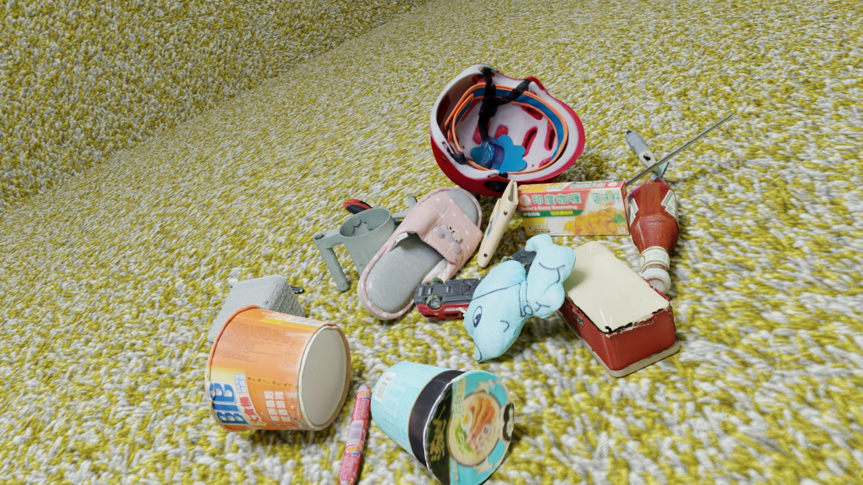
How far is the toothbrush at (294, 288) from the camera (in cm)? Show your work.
Edges: (228, 281), (305, 290)
Real span across the view ≈ 13.3 cm
Apparent span = √((305 − 228)² + (290 − 281)²) = 78 px
Focal length ≈ 620 px
Depth = focal length × real span / apparent span = 620 × 13.3 / 78 = 105.7 cm
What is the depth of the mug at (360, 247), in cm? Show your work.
Edges: (324, 261), (395, 222)
Real span across the view ≈ 12.4 cm
Apparent span = √((395 − 324)² + (261 − 222)²) = 81 px
Depth = focal length × real span / apparent span = 620 × 12.4 / 81 = 94.9 cm
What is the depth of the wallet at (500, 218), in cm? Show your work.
Edges: (516, 183), (478, 265)
Real span across the view ≈ 13.2 cm
Apparent span = √((516 − 478)² + (265 − 183)²) = 90 px
Depth = focal length × real span / apparent span = 620 × 13.2 / 90 = 90.9 cm
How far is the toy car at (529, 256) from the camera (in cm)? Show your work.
Edges: (501, 260), (550, 238)
Real span across the view ≈ 7.5 cm
Apparent span = √((550 − 501)² + (260 − 238)²) = 54 px
Depth = focal length × real span / apparent span = 620 × 7.5 / 54 = 86.1 cm
